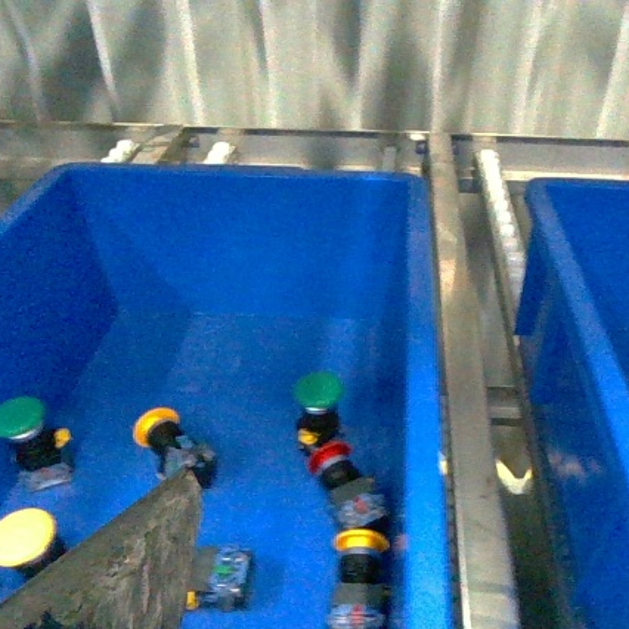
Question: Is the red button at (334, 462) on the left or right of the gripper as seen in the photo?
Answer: left

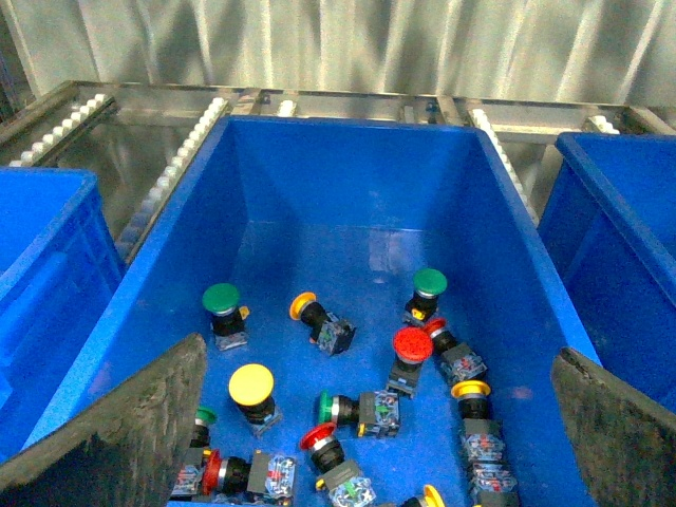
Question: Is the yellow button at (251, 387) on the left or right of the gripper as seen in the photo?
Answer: left

